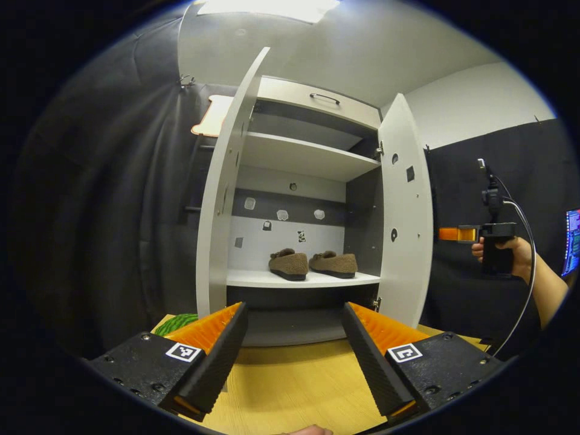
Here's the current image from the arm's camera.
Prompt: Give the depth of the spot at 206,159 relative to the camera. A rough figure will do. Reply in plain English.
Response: The depth is 30in.

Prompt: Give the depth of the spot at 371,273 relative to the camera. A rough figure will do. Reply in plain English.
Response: The depth is 23in.

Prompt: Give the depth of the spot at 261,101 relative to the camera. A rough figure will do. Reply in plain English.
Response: The depth is 21in.

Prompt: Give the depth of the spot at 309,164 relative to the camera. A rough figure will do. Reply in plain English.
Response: The depth is 27in.

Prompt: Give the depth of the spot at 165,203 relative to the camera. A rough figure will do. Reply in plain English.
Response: The depth is 27in.

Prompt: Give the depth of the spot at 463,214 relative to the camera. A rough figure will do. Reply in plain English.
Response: The depth is 29in.

